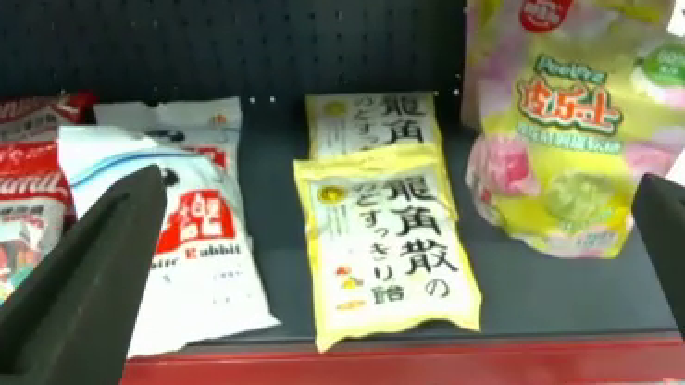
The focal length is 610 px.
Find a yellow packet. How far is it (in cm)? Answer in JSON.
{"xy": [389, 263], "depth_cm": 45.8}
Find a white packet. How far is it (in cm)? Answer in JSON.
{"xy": [204, 302], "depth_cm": 42.2}
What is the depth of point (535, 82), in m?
0.425
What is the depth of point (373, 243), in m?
0.470
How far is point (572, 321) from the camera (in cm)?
45.4
